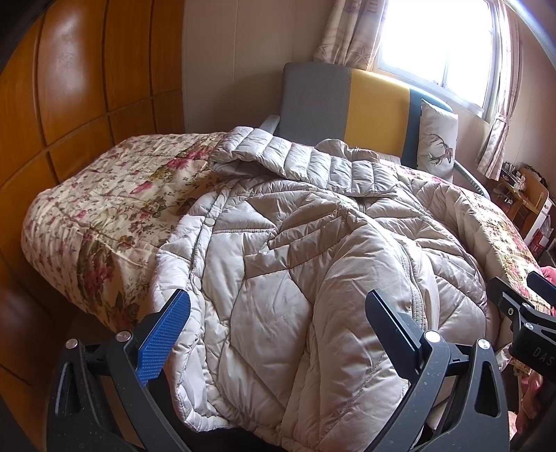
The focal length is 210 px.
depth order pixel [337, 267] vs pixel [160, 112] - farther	pixel [160, 112]
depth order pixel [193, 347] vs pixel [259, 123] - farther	pixel [259, 123]
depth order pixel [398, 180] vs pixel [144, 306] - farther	pixel [398, 180]
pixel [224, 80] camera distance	126 cm
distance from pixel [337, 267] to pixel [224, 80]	163 cm
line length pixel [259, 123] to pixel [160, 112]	74 cm
